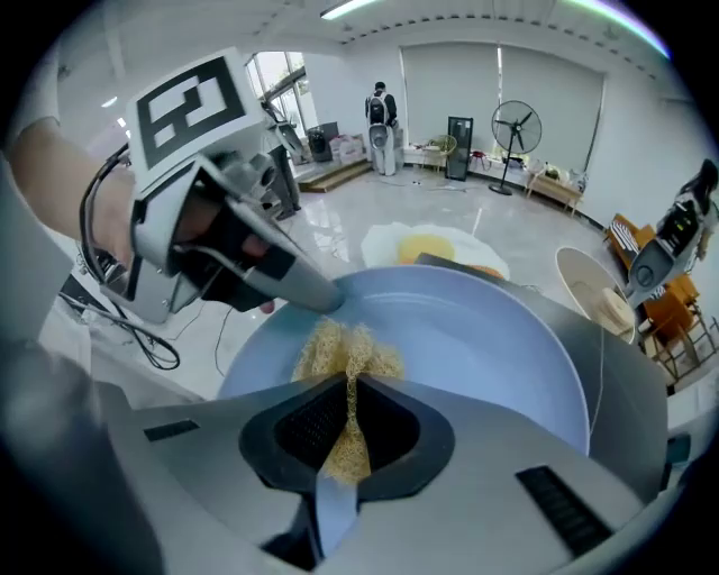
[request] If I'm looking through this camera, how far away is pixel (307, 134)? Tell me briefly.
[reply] Approximately 2.83m.
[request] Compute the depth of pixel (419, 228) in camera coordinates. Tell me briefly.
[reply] About 1.20m.
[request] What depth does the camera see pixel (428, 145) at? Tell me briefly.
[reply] Depth: 2.34m.
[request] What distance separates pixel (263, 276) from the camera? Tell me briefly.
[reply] Approximately 0.09m.
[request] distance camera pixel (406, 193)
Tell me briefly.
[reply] About 2.07m from the camera.
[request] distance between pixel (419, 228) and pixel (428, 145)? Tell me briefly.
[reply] 2.47m
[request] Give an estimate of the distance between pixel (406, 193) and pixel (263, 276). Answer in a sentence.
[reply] They're about 2.44m apart.
